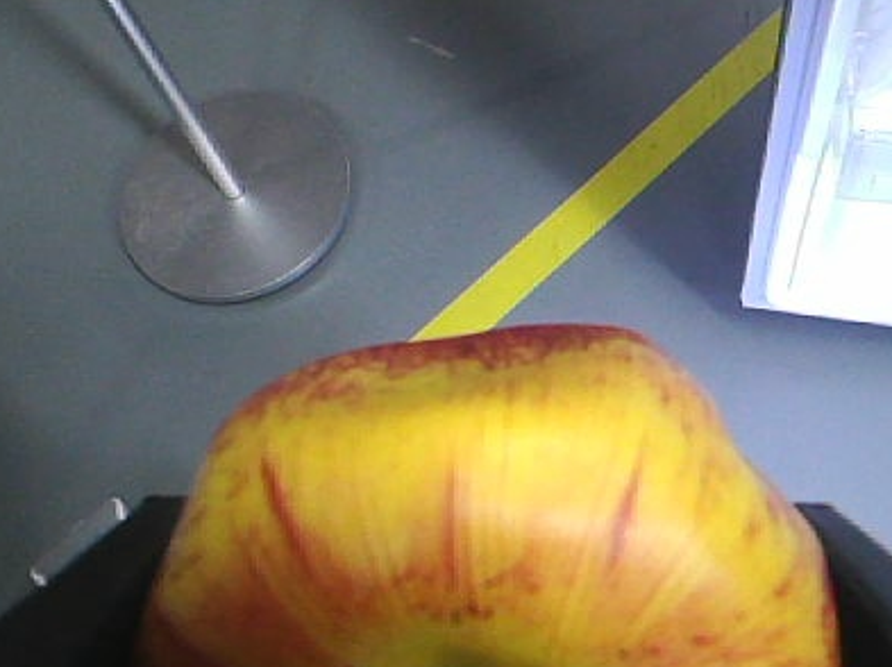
Could you tell me the width of the round metal disc @ [212, 248]? Answer: 0.263 m
Which is nearer to the camera, would you say: the apple @ [489, 622] or the round metal disc @ [212, 248]? Answer: The apple
